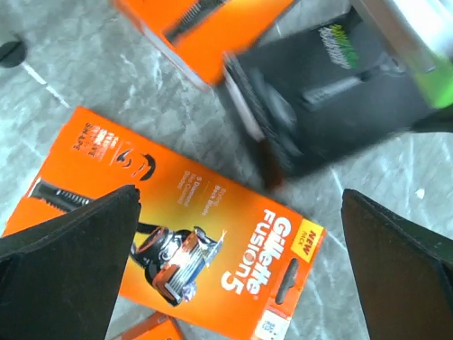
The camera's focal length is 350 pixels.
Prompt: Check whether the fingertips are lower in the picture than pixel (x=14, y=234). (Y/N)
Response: N

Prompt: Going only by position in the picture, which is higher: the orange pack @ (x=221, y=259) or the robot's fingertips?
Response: the robot's fingertips

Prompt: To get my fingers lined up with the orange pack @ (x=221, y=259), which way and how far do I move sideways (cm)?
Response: 1.7 centimeters to the left

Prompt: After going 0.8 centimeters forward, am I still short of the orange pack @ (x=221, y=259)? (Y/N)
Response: Y

